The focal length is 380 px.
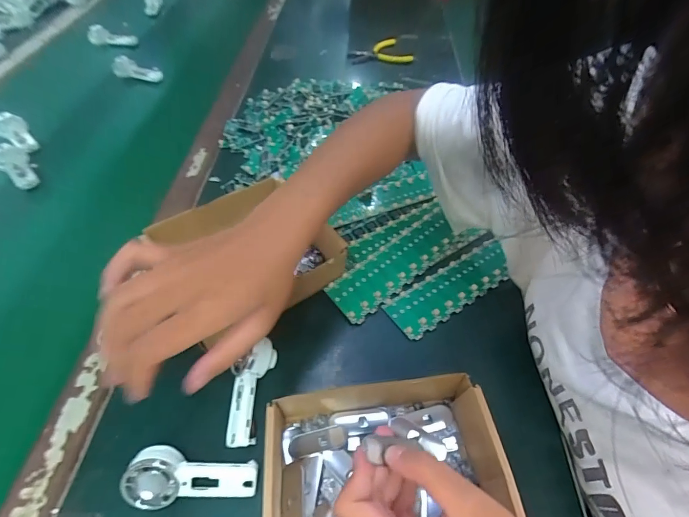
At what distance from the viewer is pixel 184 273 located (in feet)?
0.775

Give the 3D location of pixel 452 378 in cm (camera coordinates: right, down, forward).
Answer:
(8.9, 9.9, 31.1)

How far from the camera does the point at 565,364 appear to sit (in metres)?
0.293

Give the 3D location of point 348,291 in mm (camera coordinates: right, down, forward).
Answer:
(4, 35, 400)

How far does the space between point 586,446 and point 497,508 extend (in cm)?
13.2

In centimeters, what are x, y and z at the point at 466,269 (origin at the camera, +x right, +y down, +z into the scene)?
(14.0, 1.3, 43.4)

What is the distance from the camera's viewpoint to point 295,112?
595 mm

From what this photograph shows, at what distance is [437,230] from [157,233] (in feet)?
1.024

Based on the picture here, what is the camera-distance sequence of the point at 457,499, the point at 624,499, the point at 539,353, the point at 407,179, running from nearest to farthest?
1. the point at 457,499
2. the point at 624,499
3. the point at 539,353
4. the point at 407,179

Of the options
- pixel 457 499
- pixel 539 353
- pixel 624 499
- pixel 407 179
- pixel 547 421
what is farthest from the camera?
pixel 407 179

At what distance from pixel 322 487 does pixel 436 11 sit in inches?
38.88

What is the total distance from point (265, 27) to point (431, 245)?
717 millimetres

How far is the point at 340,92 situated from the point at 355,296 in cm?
40.7

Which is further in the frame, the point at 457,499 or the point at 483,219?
the point at 483,219

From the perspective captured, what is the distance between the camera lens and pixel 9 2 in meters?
0.798

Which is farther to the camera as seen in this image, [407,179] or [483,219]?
[407,179]

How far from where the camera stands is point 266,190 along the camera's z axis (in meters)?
0.441

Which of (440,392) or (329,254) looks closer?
(440,392)

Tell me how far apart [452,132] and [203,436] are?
0.342 metres

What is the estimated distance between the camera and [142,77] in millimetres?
692

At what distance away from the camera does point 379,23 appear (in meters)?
0.844

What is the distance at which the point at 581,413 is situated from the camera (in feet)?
0.954

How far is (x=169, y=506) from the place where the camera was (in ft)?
0.914
